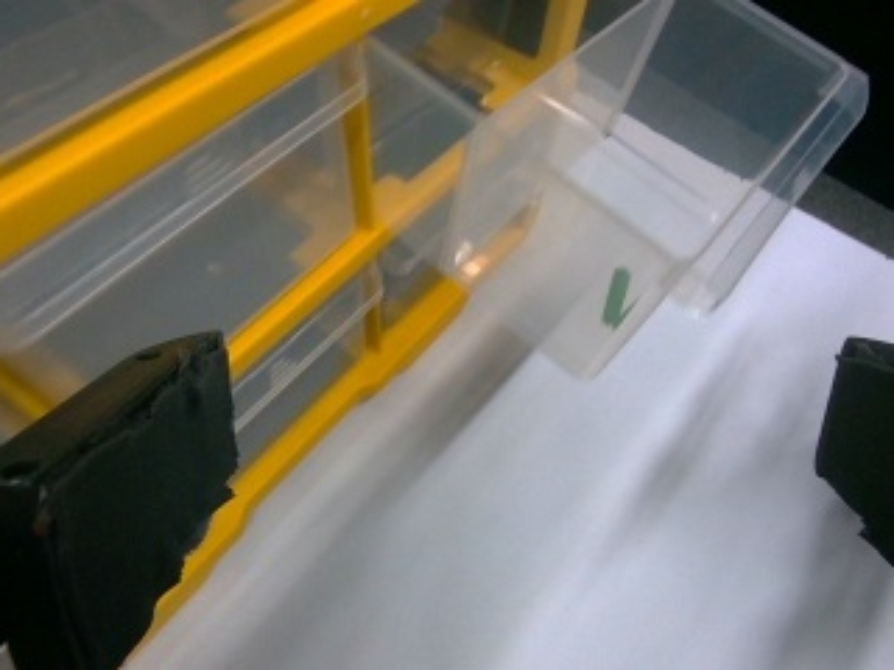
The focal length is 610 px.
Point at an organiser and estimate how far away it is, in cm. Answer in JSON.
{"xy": [163, 269], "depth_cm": 16.3}
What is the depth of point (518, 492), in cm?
31.2
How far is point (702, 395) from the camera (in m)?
0.35
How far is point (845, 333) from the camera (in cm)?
38.0
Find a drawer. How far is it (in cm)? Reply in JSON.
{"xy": [289, 378], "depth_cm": 22.9}
